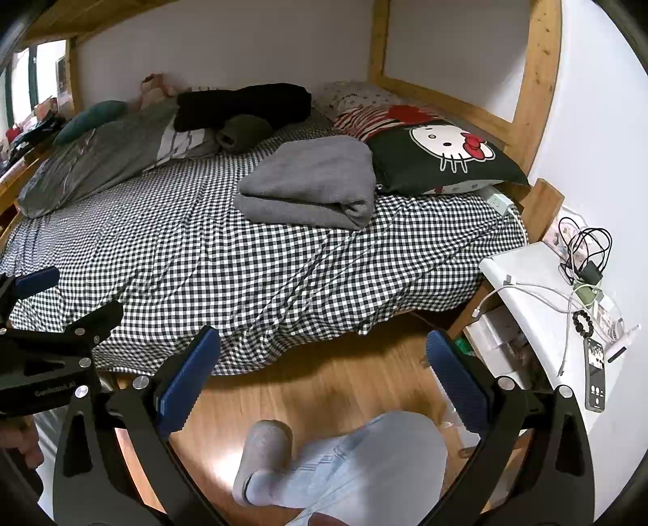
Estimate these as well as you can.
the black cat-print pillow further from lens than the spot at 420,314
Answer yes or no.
no
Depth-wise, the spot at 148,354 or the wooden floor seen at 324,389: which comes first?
spot at 148,354
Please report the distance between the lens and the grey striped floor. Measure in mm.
grey striped floor not found
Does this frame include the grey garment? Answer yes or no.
yes
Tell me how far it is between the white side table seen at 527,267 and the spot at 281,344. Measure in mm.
546
